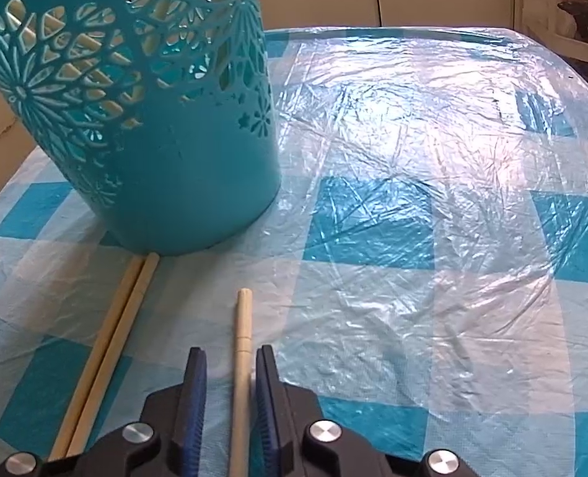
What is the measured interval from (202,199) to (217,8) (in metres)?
0.08

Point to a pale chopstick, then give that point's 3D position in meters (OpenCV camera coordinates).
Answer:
[241, 386], at (-0.017, 0.049, 0.120)

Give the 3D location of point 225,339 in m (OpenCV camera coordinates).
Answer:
(-0.025, 0.038, 0.137)

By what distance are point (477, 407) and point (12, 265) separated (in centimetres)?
24.6

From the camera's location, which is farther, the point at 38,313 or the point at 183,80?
the point at 38,313

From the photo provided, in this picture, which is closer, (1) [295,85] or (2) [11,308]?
(2) [11,308]

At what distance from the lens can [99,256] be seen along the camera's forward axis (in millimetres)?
178

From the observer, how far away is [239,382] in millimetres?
121

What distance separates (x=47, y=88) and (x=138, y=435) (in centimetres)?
10.8

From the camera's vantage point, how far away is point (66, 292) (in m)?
0.16

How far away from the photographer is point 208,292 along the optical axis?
0.15 metres

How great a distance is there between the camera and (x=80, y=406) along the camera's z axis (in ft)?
0.39

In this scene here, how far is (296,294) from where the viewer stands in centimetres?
14.7

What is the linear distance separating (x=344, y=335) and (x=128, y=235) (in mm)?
106

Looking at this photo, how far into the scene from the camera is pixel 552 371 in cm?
10.7

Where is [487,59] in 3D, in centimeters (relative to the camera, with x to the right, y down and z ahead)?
(17.1, -15.3, 27.0)

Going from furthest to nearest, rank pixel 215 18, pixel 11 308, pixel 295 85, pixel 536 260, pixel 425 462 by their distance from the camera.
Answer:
pixel 295 85 > pixel 11 308 > pixel 536 260 > pixel 215 18 > pixel 425 462

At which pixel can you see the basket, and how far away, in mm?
[134, 58], 100 mm

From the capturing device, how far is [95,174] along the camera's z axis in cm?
13.2
